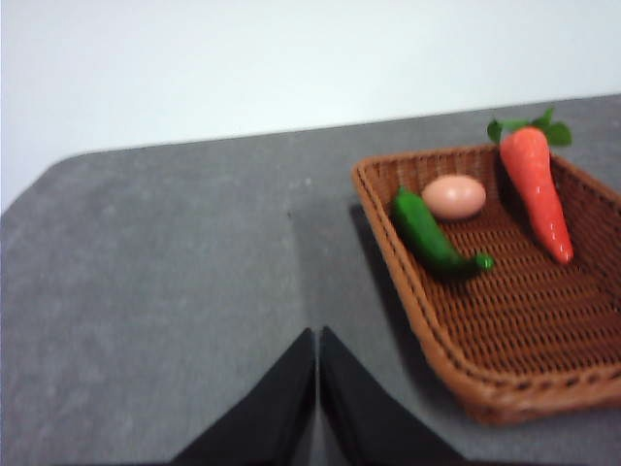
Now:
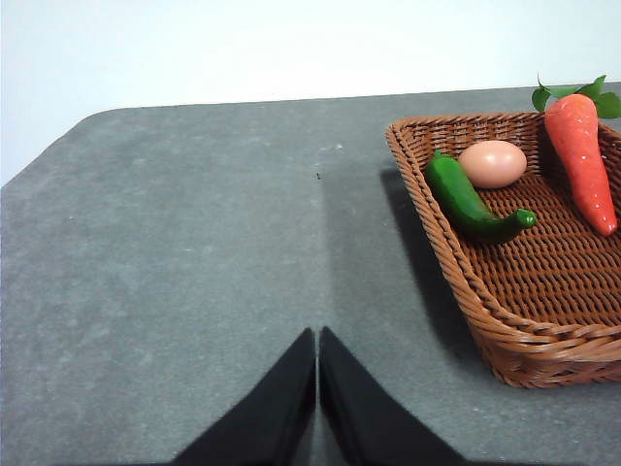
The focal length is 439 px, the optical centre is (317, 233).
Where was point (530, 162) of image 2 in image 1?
[489, 193]
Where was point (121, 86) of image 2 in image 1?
[87, 131]
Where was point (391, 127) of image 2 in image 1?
[355, 169]
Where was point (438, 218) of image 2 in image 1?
[403, 266]
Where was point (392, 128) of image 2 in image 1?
[356, 170]
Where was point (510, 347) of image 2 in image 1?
[475, 400]
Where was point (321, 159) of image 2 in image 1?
[291, 197]
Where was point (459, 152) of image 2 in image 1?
[422, 188]
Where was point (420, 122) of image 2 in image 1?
[383, 162]
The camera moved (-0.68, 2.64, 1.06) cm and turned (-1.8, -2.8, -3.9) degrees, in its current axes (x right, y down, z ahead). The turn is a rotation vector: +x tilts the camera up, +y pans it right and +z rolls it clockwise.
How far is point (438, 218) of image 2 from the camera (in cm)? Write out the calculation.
In image 1: (403, 266)
Lens distortion: small
Corrected for the turn = (403, 266) rotated by (1.8, 2.8, 3.9) degrees = (423, 259)
Disparity in y = 259 - 218 = 41 px
Pixels from centre = 259 - 233 = 26 px
Depth = (focal length × move down - pixels from centre × move ahead) / disparity = (439 × 2.64 - 26 × 1.06) / 41 = (1158.96 - 27.56) / 41 = 1131.4 / 41 = 27.6 cm
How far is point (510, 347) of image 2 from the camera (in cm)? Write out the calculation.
In image 1: (475, 400)
Lens distortion: small
Corrected for the turn = (475, 400) rotated by (1.8, 2.8, 3.9) degrees = (486, 398)
Disparity in y = 398 - 347 = 51 px
Pixels from centre = 398 - 233 = 165 px
Depth = (focal length × move down - pixels from centre × move ahead) / disparity = (439 × 2.64 - 165 × 1.06) / 51 = (1158.96 - 174.9) / 51 = 984.06 / 51 = 19.3 cm
